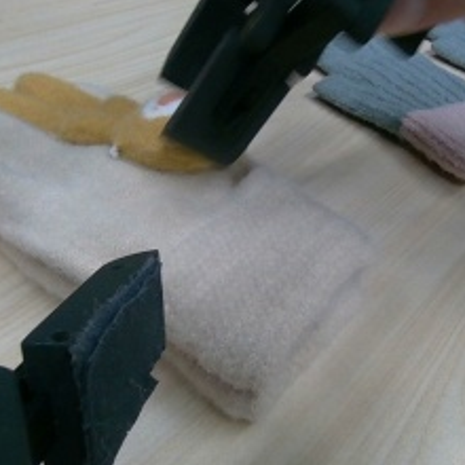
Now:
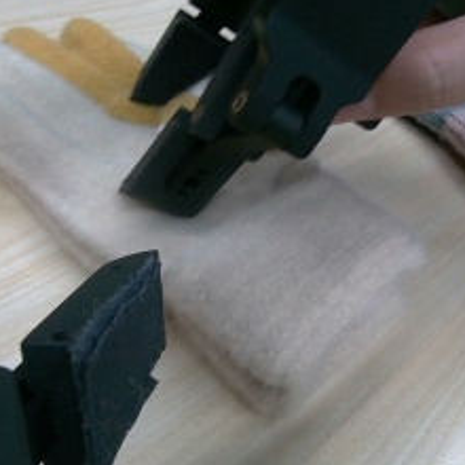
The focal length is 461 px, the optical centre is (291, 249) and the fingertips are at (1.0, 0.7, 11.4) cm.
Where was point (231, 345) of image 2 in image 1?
[198, 353]
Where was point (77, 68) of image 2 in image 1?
[28, 108]
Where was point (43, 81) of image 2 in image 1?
out of view
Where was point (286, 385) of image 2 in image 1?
[254, 388]
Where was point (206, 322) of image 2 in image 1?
[172, 332]
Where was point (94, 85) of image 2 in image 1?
[44, 118]
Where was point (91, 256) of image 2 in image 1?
[68, 284]
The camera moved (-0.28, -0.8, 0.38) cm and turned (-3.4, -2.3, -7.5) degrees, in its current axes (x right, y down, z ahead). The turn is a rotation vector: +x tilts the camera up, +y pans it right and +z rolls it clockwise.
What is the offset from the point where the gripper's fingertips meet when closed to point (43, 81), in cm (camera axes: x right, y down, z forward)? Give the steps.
Match in image 1: out of view, so can't triangulate
Depth by eye ≈ 18.8 cm
Right of the camera ≈ -10.3 cm
Down from the camera ≈ -6.9 cm
Offset = (right, down, depth) − fingertips = (-10.3, -6.9, 18.8) − (1.0, 0.7, 11.4) = (-11.3, -7.6, 7.4) cm
Between the fingers? no
